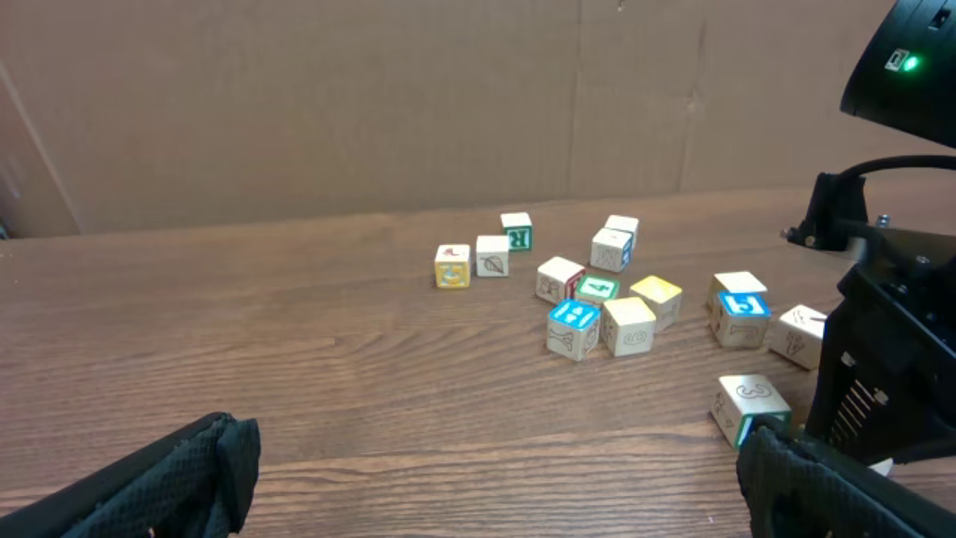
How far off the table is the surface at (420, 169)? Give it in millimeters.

47 mm.

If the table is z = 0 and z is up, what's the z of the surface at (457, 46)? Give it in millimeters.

188 mm.

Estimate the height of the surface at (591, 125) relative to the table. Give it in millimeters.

93 mm.

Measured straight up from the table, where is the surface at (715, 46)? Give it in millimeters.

176 mm.

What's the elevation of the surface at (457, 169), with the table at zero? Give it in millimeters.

45 mm.

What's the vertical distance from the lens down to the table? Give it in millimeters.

244 mm.

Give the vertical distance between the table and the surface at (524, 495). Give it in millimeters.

0 mm.

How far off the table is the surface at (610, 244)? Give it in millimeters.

29 mm.

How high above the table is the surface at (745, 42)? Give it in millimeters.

179 mm.

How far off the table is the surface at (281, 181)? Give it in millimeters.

40 mm.

